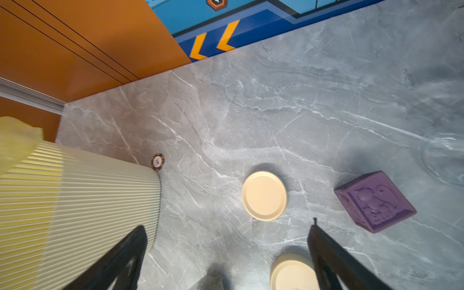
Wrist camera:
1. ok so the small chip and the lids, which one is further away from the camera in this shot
The small chip.
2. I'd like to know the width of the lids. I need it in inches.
Roughly 3.1 inches.
